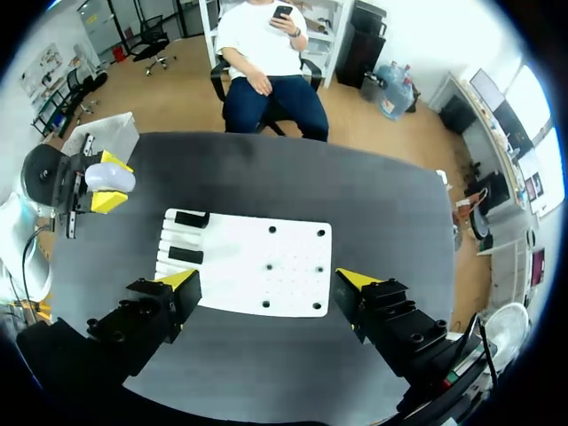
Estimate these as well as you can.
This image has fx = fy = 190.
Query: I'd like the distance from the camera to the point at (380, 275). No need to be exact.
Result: 11 inches.
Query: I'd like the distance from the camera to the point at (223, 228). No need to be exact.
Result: 12 inches.
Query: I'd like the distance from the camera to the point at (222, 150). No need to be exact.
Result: 14 inches.
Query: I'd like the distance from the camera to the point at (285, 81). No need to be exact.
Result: 30 inches.
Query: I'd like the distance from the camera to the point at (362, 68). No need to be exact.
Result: 54 inches.
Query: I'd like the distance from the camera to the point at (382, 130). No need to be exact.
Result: 55 inches.
